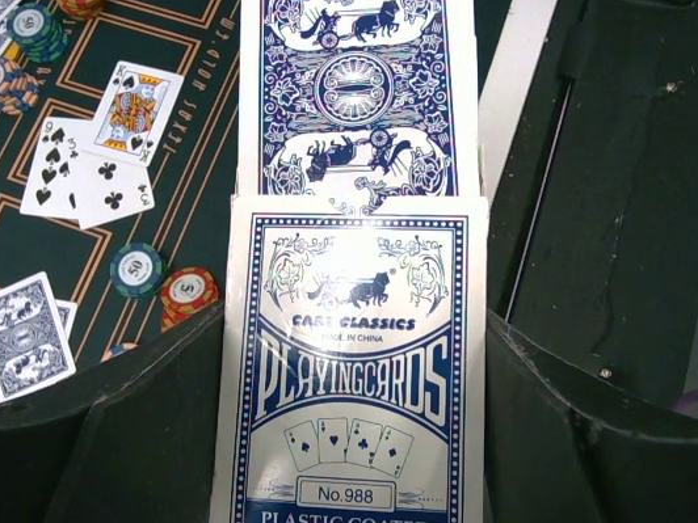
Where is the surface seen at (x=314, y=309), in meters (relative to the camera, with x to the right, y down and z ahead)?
(-0.008, 0.012, 0.128)

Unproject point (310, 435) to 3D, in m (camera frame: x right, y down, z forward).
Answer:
(-0.009, 0.041, 0.122)

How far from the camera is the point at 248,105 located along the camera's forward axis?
0.144m

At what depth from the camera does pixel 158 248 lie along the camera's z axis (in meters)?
0.418

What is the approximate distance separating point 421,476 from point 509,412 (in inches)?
1.19

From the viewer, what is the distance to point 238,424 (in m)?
0.125

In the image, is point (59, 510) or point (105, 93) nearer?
point (59, 510)

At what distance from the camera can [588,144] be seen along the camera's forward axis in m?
0.410

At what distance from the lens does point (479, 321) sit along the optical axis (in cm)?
12.4

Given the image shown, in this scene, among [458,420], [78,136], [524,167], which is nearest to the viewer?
[458,420]

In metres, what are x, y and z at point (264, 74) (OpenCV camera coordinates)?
(-0.024, -0.053, 0.145)

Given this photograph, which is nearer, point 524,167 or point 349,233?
point 349,233

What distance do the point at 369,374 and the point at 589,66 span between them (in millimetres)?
409

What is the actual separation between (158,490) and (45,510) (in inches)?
1.21

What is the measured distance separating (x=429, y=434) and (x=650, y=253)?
0.345 m

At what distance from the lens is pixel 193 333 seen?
115 millimetres

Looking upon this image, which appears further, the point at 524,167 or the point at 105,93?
the point at 105,93

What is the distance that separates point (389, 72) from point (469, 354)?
78 mm

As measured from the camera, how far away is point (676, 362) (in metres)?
0.369

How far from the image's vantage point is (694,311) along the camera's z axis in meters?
0.375

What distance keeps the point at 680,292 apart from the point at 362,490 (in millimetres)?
361

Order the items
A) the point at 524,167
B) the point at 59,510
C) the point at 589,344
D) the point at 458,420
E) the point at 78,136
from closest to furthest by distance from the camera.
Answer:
1. the point at 59,510
2. the point at 458,420
3. the point at 589,344
4. the point at 524,167
5. the point at 78,136

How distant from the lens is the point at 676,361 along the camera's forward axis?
1.210ft
